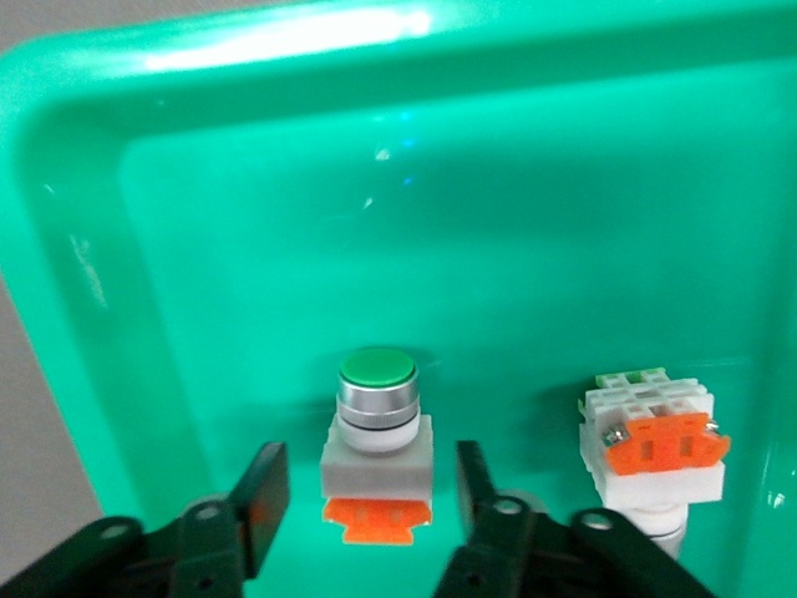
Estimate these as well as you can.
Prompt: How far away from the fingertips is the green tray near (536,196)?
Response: 11.0 centimeters.

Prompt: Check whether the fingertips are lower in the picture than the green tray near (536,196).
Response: Yes.

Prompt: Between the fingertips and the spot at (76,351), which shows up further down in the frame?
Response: The fingertips.

